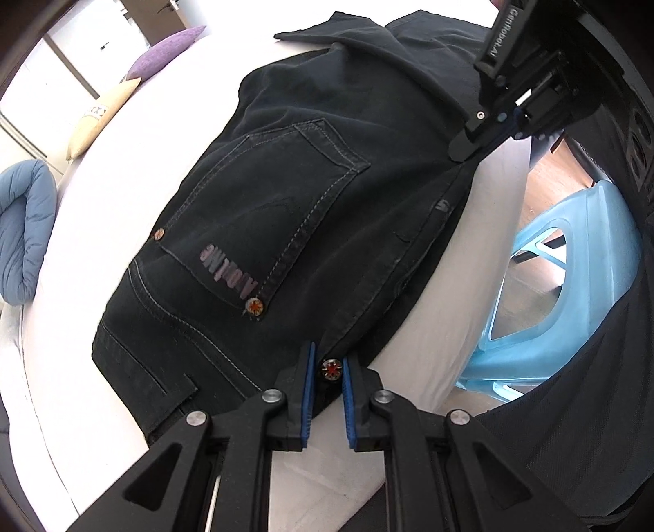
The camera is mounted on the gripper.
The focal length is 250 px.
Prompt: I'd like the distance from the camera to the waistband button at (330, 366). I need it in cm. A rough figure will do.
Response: ~12cm

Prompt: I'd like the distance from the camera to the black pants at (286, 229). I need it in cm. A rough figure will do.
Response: ~14cm

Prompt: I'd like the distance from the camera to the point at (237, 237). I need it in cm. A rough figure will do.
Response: ~14cm

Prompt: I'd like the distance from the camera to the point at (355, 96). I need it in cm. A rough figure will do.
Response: ~17cm

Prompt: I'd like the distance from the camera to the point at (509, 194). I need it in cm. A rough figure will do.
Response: ~16cm

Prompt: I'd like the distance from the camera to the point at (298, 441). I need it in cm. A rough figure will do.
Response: ~6cm

